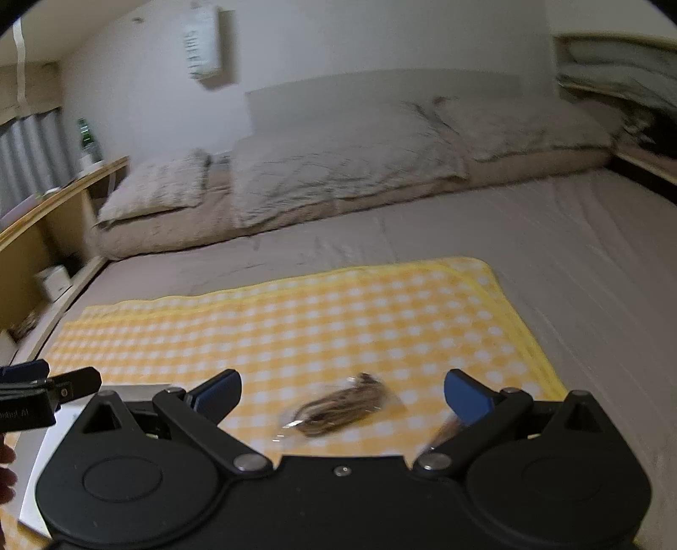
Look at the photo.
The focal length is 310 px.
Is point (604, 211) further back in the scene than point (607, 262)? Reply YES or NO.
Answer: YES.
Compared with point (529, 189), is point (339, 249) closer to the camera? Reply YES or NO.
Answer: YES.
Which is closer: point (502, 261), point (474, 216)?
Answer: Point (502, 261).
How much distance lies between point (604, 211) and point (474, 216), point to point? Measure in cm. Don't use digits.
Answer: Forty-two centimetres.
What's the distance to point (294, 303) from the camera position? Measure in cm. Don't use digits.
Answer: Fifty-six centimetres.
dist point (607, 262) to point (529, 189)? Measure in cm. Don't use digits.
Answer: Forty-two centimetres.
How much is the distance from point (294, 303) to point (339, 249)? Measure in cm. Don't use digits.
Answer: Nineteen centimetres.
